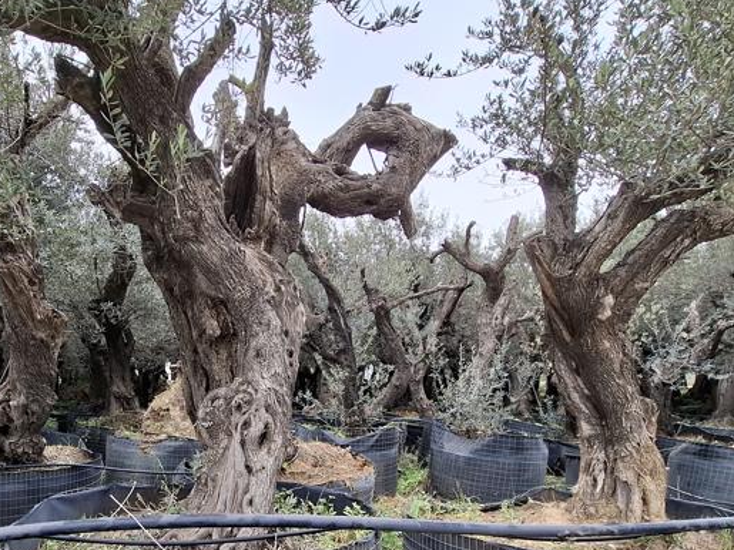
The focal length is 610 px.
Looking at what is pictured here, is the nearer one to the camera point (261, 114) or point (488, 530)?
point (488, 530)

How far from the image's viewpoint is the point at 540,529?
1.66 metres

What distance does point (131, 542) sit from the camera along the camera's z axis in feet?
7.61

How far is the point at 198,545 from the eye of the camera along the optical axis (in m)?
2.39

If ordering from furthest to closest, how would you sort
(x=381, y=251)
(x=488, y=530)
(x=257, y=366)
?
1. (x=381, y=251)
2. (x=257, y=366)
3. (x=488, y=530)

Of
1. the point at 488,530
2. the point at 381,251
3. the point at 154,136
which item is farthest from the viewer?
the point at 381,251

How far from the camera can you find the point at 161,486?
3719 millimetres

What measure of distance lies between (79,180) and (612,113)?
5.74 meters

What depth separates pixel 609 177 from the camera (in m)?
3.40

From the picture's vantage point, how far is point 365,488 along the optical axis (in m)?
4.82

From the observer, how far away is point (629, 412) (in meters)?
3.86

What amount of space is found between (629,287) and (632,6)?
1.65 metres

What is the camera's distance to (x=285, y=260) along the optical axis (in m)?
4.11

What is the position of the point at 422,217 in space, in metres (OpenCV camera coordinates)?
(1.23, -1.27, 13.38)

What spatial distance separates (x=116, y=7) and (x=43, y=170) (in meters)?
6.30

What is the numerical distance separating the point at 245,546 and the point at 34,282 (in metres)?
3.17

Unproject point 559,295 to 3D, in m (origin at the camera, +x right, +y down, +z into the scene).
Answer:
(1.22, 0.13, 3.78)

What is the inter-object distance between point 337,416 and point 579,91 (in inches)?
218

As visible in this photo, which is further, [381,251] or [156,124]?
[381,251]

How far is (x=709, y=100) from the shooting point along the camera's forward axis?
2.67 m

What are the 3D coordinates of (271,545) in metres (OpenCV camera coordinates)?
(-0.45, 1.27, 2.87)

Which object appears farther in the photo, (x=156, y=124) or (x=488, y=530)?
(x=156, y=124)

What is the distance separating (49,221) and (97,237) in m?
0.99
